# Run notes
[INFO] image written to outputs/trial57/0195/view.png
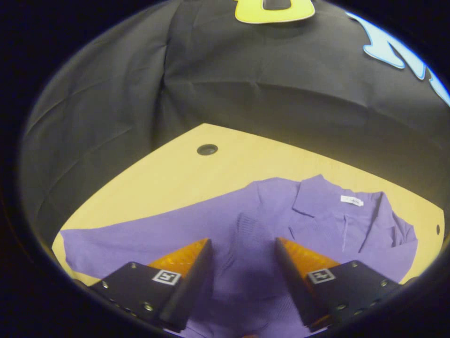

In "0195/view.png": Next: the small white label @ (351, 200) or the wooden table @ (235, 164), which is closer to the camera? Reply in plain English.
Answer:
The small white label, it seems.
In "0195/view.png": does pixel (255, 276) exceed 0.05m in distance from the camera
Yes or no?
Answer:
yes
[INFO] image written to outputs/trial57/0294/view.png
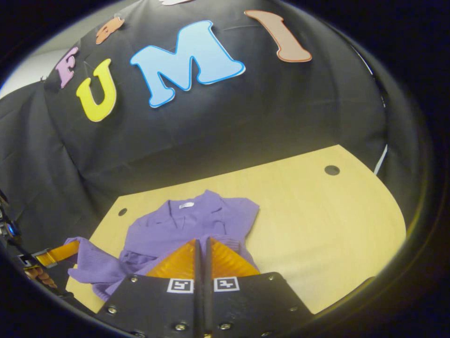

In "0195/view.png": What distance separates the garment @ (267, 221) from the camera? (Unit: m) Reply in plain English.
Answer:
Looks like 0.190m.
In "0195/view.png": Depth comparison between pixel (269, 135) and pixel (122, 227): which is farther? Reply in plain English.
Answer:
It's pixel (269, 135).
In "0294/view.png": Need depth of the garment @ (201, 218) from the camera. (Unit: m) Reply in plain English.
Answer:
It's about 0.373m away.
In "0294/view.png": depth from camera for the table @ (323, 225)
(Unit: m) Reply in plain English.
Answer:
Looks like 0.258m.
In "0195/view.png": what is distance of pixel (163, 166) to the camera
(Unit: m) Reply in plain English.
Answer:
Approximately 0.336m.
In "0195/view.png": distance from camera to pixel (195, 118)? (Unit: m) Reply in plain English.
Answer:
It's roughly 0.598m from the lens.
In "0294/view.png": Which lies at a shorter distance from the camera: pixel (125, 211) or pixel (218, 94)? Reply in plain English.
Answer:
Pixel (218, 94), I think.
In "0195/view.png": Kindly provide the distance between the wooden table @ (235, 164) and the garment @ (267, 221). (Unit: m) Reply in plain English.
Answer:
I get 0.171m.
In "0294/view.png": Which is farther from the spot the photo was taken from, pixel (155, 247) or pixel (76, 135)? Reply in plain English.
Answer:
I'd go with pixel (76, 135).
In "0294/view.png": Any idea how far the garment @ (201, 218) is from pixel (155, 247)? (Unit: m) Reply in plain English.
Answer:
Roughly 0.151m.
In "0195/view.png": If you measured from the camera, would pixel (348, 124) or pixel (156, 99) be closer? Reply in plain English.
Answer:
Pixel (348, 124) sits closer.
